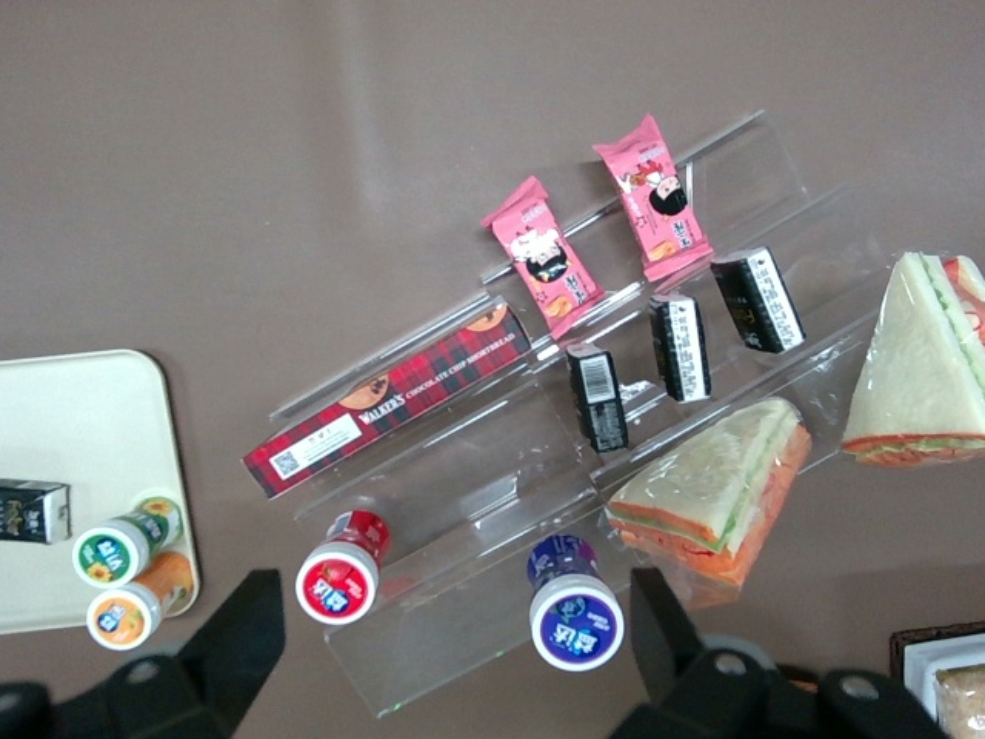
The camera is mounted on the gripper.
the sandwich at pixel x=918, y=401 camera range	354 millimetres
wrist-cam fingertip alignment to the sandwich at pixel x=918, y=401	right 261 millimetres / up 9 millimetres
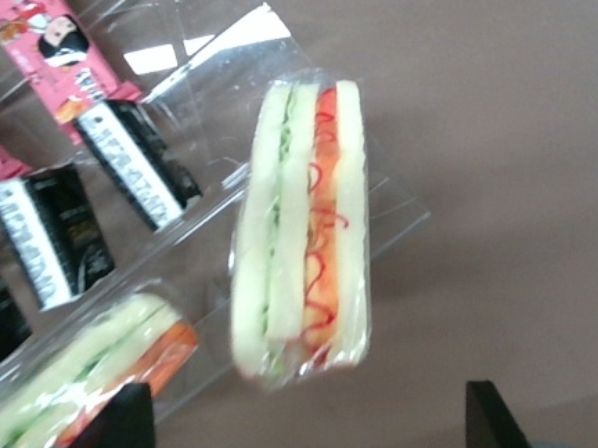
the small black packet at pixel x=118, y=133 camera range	282 millimetres
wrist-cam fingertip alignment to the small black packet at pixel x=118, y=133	left 113 millimetres / up 74 millimetres
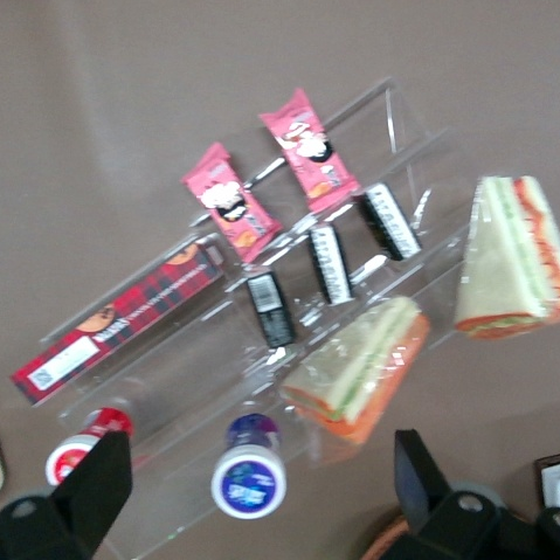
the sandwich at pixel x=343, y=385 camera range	332 millimetres
